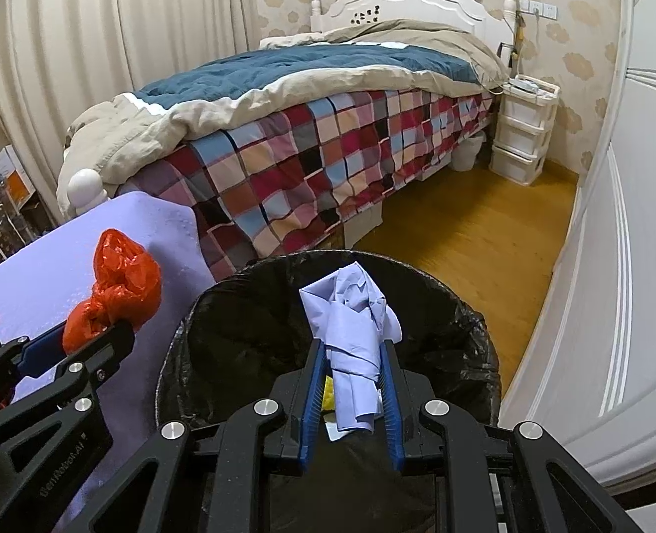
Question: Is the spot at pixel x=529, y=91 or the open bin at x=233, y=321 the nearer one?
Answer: open bin at x=233, y=321

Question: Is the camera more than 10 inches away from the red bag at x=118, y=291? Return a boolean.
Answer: false

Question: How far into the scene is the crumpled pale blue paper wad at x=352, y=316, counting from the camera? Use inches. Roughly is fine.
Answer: 5

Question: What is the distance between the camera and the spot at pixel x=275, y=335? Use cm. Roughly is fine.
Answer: 33

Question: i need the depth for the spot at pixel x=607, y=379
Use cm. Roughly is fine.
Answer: 17

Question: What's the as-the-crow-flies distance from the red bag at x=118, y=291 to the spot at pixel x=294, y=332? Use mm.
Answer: 231

